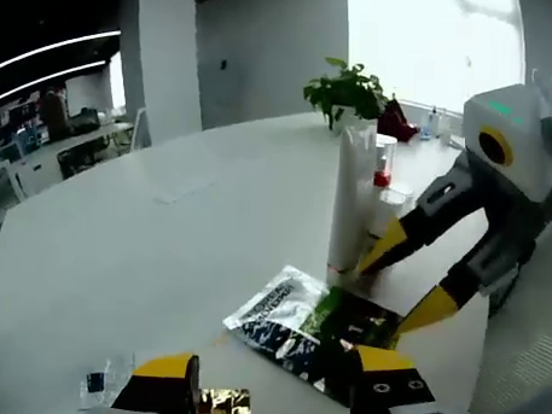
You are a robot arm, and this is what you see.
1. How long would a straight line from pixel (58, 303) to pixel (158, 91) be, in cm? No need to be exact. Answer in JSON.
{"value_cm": 273}
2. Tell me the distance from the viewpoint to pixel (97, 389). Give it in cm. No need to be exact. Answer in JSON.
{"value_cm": 15}
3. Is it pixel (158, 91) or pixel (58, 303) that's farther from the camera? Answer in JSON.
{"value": "pixel (158, 91)"}
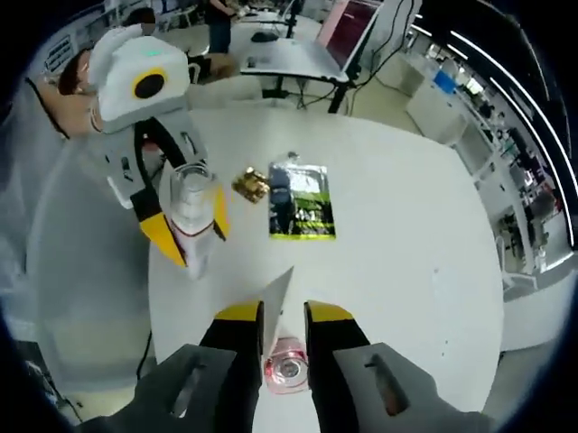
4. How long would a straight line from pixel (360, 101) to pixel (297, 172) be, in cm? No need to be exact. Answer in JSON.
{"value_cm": 220}
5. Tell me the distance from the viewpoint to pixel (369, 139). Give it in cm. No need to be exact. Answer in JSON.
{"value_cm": 48}
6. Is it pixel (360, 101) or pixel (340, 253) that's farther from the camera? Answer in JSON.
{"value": "pixel (360, 101)"}
